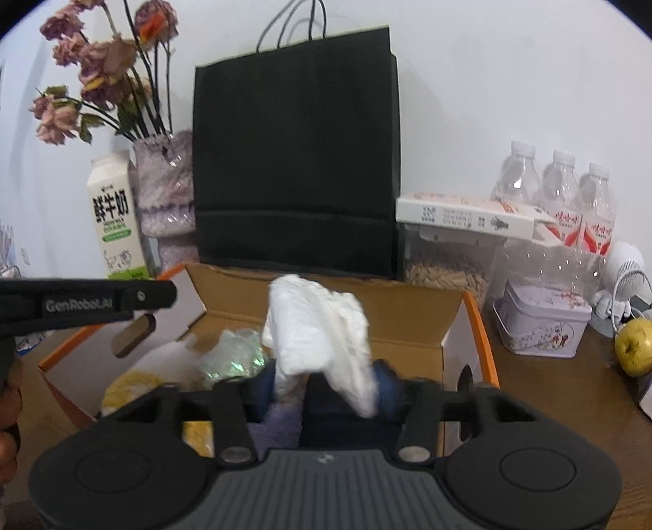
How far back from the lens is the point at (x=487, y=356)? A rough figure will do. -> 18 cm
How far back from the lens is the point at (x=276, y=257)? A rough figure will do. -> 36 cm
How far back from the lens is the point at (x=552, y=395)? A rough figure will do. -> 22 cm
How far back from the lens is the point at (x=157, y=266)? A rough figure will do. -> 45 cm
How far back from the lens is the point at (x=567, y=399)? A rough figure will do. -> 21 cm
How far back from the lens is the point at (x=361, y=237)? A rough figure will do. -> 31 cm
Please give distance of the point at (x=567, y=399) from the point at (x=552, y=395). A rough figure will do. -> 2 cm
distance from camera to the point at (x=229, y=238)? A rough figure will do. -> 36 cm
